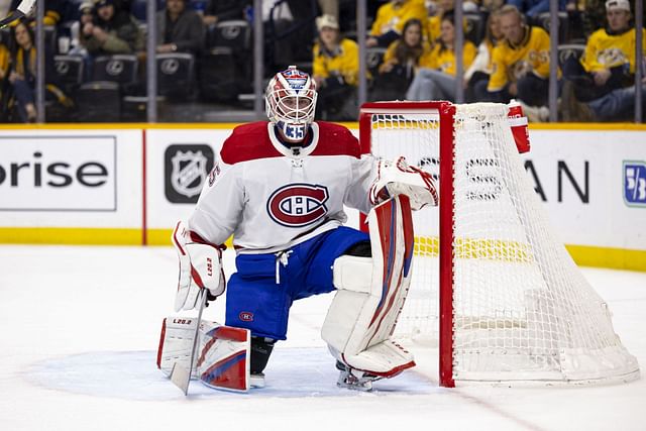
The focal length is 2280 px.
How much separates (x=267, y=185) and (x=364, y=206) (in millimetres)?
531

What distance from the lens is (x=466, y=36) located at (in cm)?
1481

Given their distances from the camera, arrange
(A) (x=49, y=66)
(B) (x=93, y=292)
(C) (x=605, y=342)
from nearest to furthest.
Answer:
(C) (x=605, y=342) → (B) (x=93, y=292) → (A) (x=49, y=66)

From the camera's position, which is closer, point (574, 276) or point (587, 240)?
point (574, 276)

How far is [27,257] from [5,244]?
146cm

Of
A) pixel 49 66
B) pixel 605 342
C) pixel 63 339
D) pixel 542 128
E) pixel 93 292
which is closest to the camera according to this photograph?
pixel 605 342

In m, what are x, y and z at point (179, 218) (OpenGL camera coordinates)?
(-0.96, -0.02, -15.17)

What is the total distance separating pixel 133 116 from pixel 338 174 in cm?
884

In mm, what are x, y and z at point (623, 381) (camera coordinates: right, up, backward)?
(941, -519, -7157)

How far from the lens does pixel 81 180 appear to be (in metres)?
15.2

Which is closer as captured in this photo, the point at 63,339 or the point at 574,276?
the point at 574,276

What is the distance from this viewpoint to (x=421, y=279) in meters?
11.2

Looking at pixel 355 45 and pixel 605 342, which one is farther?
pixel 355 45

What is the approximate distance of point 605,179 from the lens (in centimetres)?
1288

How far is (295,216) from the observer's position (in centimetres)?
709

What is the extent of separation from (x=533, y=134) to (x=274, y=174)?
668cm

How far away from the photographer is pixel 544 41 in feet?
46.8

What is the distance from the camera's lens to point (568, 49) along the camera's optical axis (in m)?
14.0

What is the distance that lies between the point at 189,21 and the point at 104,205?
1.57m

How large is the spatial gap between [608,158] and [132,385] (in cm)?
622

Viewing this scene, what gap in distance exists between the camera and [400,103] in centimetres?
781

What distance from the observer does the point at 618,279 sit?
477 inches

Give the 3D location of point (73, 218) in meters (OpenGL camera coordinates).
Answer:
(-1.68, -0.02, -15.32)
